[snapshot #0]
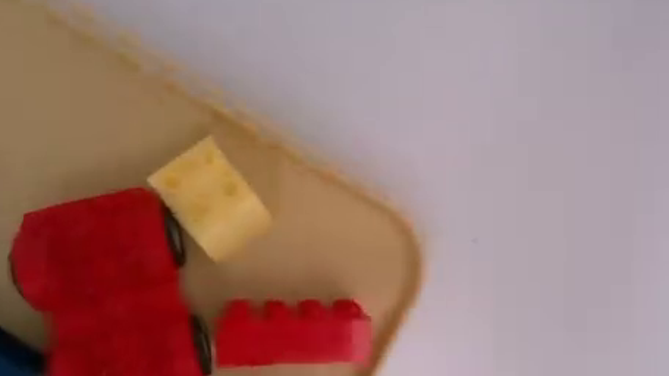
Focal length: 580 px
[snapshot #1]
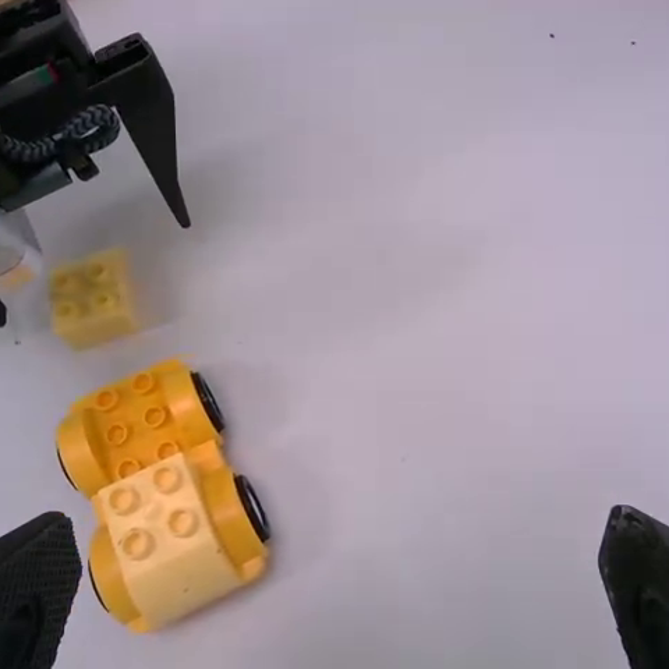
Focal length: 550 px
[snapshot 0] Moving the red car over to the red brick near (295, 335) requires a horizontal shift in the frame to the right.
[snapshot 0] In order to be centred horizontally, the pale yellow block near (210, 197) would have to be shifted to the right.
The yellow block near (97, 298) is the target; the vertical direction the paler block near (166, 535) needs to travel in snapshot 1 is up.
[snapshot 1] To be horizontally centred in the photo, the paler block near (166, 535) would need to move right.
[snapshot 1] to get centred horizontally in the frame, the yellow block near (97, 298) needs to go right.
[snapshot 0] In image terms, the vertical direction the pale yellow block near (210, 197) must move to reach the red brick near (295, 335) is down.
